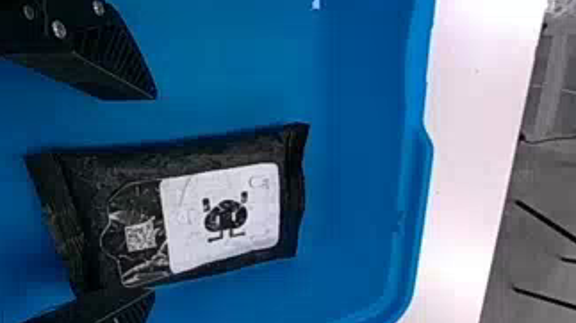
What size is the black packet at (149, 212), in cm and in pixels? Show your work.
Actual span ≈ 13.8 cm
Edge pixels: (47, 224), (304, 195)
Span in the image = √((304 − 47)² + (224 − 195)²) = 259 px
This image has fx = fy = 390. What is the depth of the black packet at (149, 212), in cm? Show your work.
Distance from the camera = focal length × actual span / span in the image = 390 × 13.8 / 259 = 20.8 cm
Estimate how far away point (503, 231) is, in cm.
177.4
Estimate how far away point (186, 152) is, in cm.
19.7
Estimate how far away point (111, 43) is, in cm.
13.9
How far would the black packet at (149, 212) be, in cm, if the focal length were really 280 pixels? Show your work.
Distance from the camera = focal length × actual span / span in the image = 280 × 13.8 / 259 = 14.9 cm
